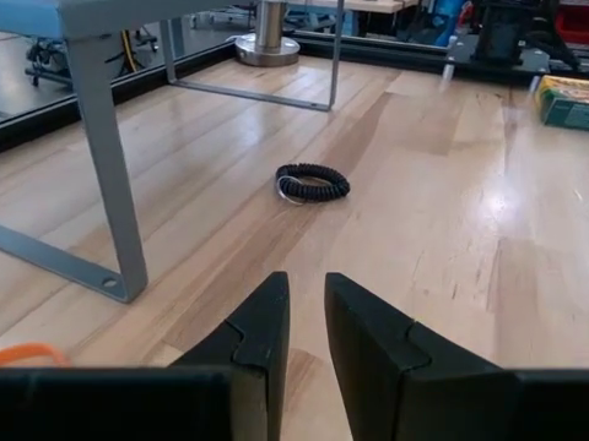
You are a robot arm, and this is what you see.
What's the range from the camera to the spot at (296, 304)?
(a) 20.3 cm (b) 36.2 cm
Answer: a
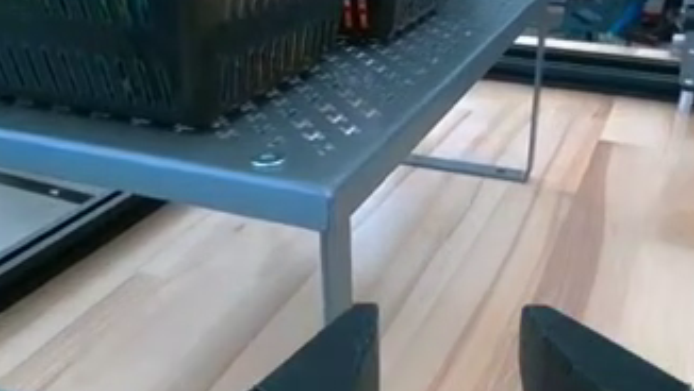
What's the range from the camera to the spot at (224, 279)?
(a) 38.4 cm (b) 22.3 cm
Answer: a
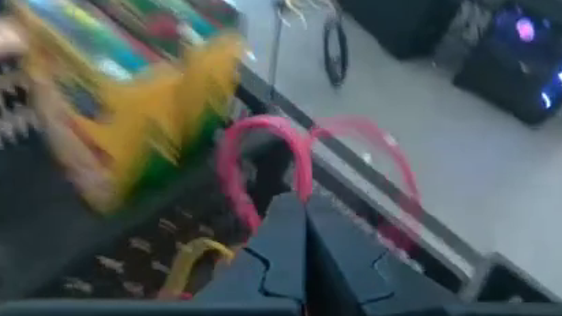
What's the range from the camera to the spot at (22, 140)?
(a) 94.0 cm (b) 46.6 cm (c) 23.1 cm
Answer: c
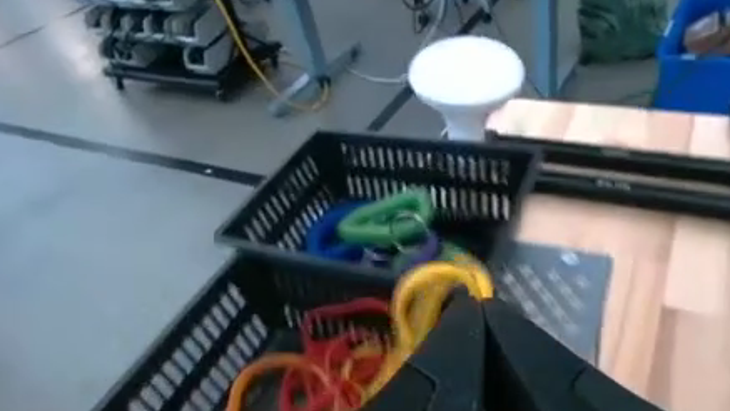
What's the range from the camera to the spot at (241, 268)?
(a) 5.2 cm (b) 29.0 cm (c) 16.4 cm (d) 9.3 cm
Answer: b
